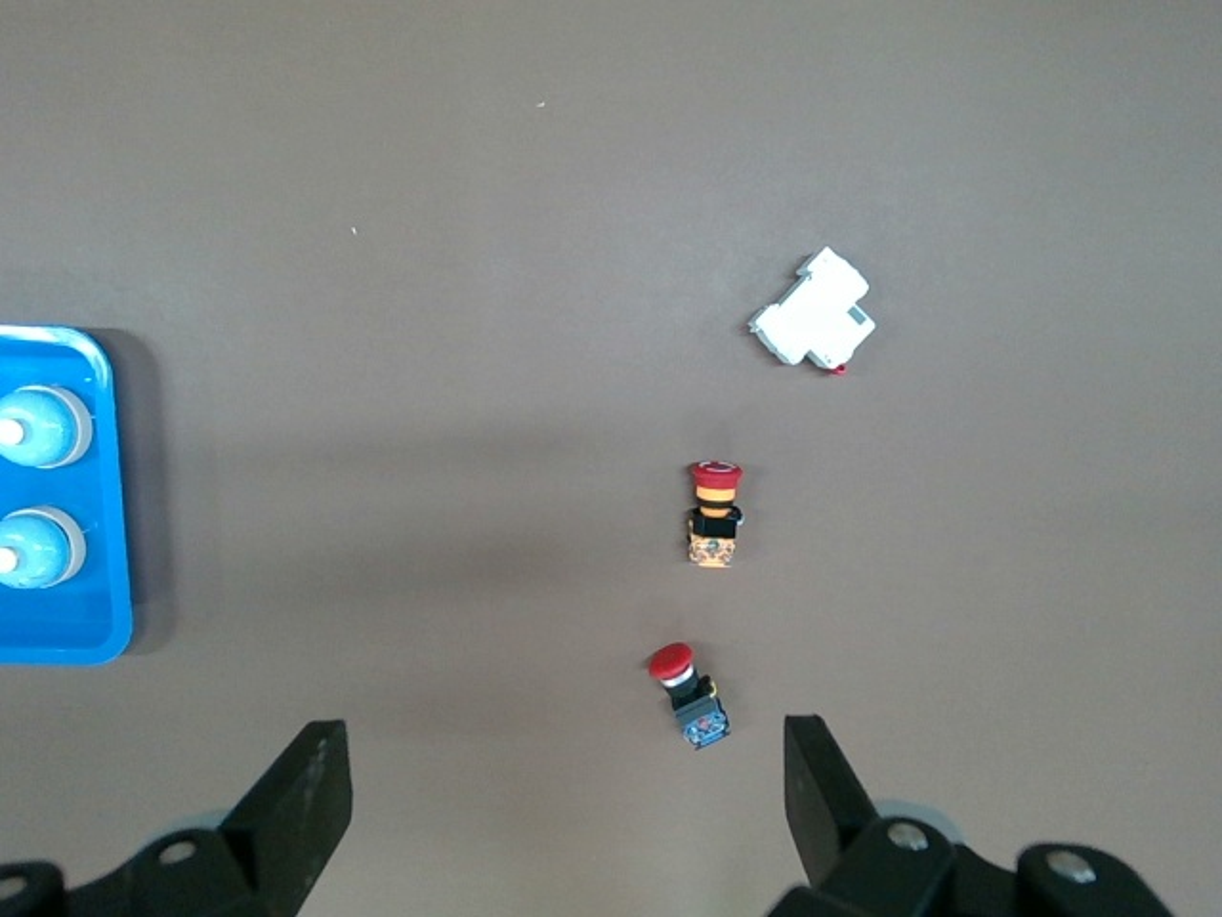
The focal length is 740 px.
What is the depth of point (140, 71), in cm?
53.4
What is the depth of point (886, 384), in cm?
56.5
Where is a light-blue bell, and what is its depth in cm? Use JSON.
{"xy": [44, 421], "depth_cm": 54.1}
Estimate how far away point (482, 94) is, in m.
0.535
